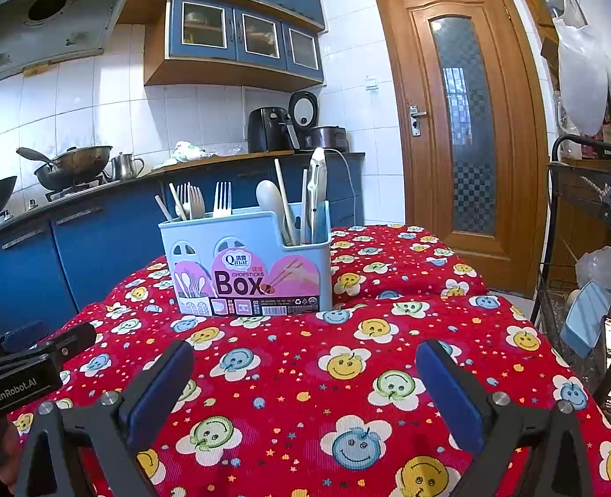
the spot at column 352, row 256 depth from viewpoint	41.2 cm.
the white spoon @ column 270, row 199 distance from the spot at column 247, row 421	23.2 cm.
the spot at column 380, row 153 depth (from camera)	154.8 cm.
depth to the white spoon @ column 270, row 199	30.4 cm.
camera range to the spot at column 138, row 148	106.7 cm.
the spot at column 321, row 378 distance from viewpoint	17.8 cm.
